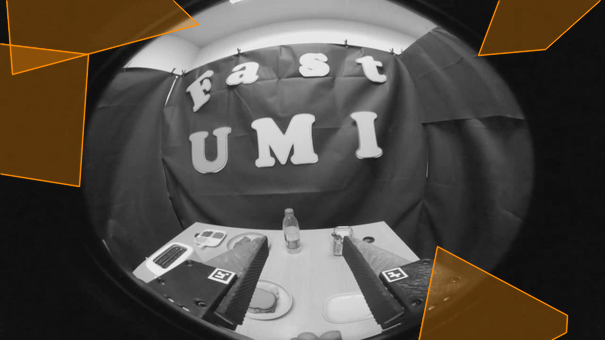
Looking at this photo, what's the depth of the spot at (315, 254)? 543 mm
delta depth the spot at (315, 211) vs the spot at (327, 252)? 325 mm
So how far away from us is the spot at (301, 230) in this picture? 752 mm
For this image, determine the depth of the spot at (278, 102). 783 mm
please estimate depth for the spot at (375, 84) 751 mm
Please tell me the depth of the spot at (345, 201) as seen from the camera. 864 mm
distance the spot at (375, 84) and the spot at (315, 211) 1013 mm
